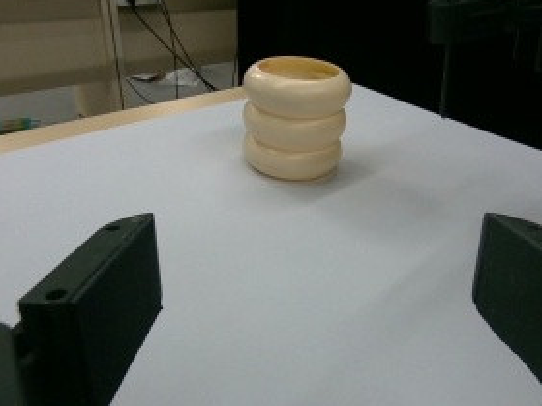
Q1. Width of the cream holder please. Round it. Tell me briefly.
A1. Best guess: 10 centimeters.

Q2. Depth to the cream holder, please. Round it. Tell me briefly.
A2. 36 centimeters or so.

